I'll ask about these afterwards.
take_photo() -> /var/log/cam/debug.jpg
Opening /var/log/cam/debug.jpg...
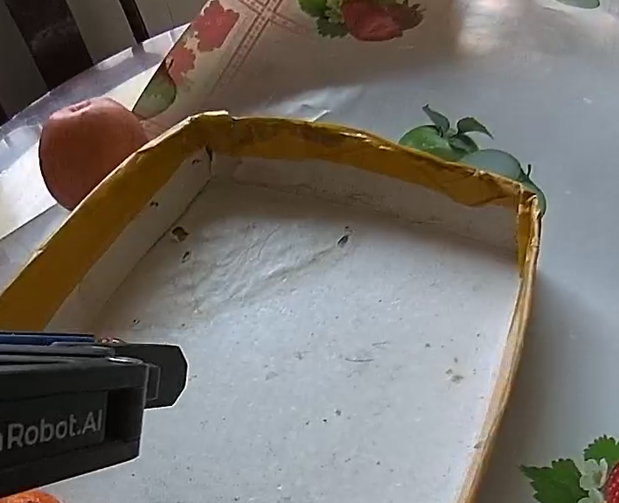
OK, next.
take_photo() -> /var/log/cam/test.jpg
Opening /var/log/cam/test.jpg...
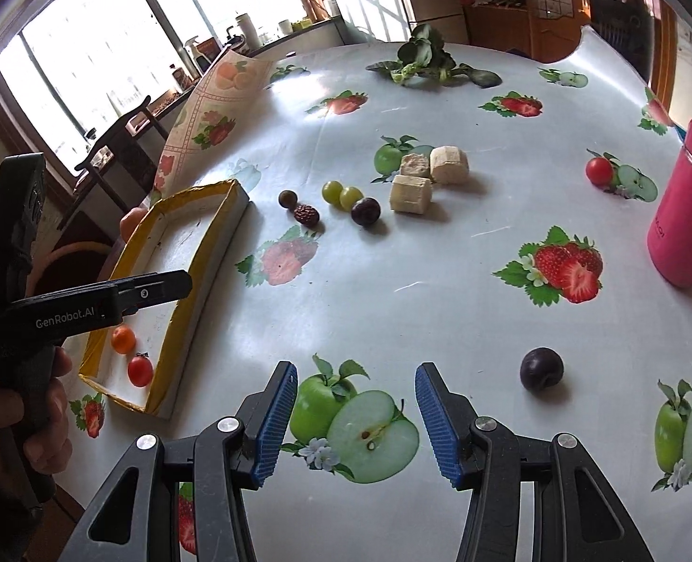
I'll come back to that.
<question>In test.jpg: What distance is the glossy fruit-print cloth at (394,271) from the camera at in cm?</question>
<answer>23.2 centimeters.</answer>
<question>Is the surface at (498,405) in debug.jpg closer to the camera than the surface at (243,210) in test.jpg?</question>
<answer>Yes.</answer>
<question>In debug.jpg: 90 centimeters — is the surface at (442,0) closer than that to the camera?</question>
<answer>Yes.</answer>
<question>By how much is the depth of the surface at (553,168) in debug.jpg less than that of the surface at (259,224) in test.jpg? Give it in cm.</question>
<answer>4.6 centimeters.</answer>
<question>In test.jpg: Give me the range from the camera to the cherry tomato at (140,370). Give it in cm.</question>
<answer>23.4 centimeters.</answer>
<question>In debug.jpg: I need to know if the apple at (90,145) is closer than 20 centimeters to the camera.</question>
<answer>No.</answer>
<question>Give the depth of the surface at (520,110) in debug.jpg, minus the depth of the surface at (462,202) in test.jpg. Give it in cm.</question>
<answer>6.5 centimeters.</answer>
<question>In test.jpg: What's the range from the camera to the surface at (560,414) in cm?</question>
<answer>12.4 centimeters.</answer>
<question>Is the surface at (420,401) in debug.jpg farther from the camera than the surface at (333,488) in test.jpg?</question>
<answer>Yes.</answer>
